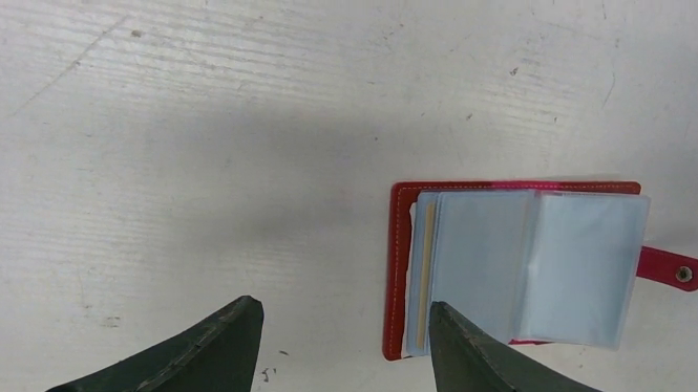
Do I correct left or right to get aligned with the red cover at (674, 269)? right
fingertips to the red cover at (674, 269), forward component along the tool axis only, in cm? 9.5 cm
